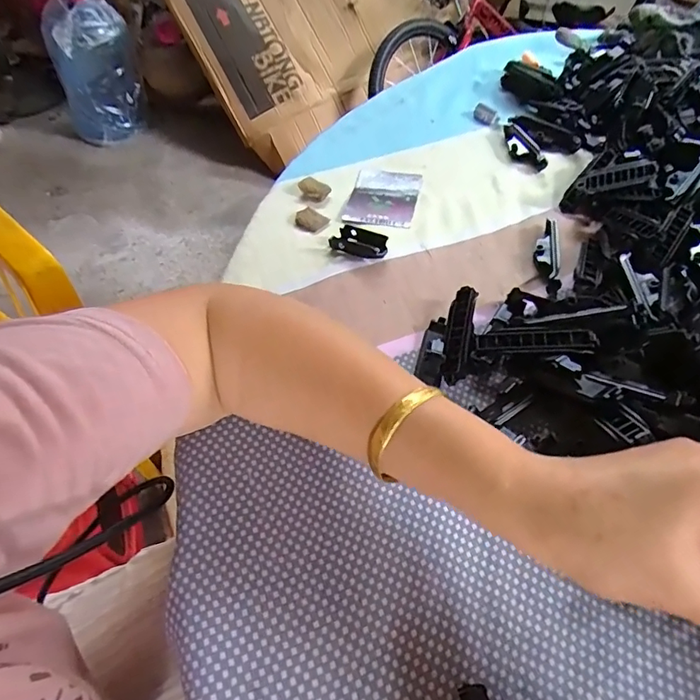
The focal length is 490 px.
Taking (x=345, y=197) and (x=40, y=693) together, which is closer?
(x=40, y=693)

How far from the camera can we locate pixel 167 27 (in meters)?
2.30

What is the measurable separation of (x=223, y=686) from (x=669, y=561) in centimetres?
20.3

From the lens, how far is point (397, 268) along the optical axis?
398 mm

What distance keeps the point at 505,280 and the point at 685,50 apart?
496 millimetres

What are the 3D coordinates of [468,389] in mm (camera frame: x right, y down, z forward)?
(82, 27, 341)

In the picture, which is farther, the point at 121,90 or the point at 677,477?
the point at 121,90

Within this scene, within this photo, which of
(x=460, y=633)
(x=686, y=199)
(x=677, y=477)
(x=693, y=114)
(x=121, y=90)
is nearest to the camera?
(x=677, y=477)

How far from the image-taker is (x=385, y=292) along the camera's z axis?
0.38 metres

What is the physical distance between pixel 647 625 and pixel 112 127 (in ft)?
7.98

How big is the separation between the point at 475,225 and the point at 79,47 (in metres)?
2.04

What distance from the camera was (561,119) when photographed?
543 mm

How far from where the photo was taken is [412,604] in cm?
25.9

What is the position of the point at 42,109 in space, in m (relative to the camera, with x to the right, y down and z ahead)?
(-1.461, -1.139, 2.329)

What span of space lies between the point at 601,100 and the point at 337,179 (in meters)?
0.32

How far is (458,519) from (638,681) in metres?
0.11

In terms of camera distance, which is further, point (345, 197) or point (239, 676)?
point (345, 197)

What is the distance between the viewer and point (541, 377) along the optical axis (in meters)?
0.32

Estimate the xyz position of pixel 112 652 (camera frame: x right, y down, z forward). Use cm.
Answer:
(-15.7, 20.1, 32.5)

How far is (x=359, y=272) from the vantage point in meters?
0.39

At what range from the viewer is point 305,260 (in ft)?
1.34

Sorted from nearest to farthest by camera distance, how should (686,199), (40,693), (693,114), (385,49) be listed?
(40,693) < (686,199) < (693,114) < (385,49)

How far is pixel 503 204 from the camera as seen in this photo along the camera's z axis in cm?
46.0
